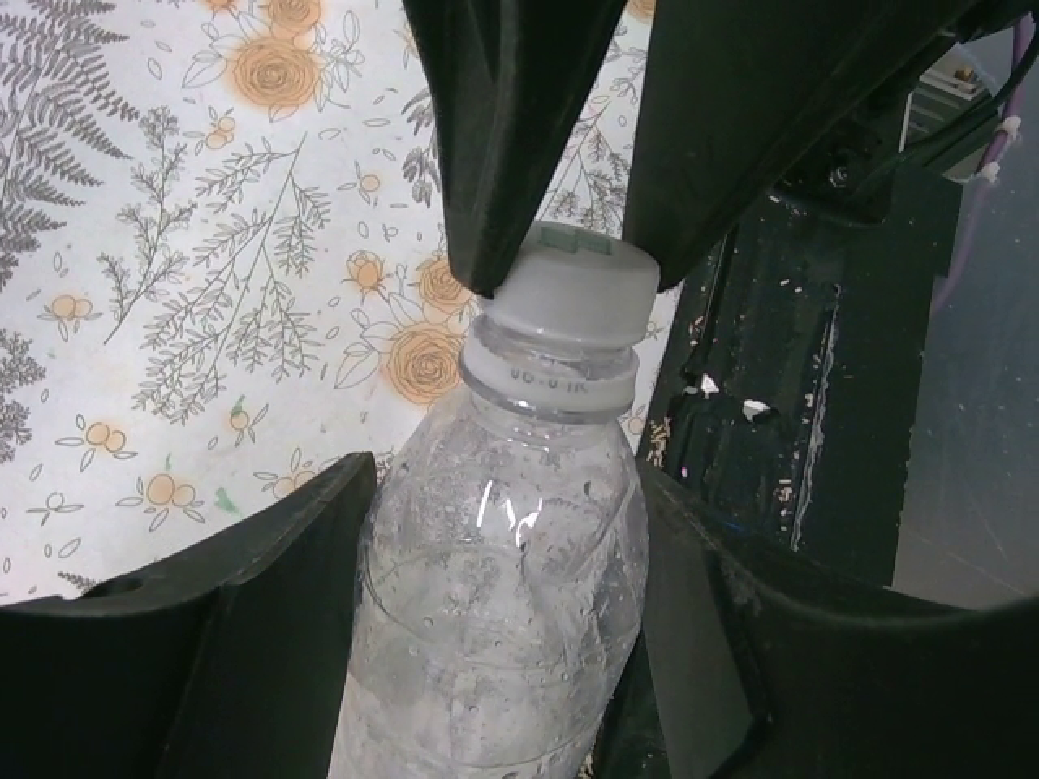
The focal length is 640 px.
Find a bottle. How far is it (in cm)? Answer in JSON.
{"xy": [504, 560], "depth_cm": 10.7}
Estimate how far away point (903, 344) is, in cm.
34.5
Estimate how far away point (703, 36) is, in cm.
8.7
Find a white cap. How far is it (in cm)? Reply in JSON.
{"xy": [578, 284], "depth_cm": 9.4}
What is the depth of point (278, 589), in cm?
8.9
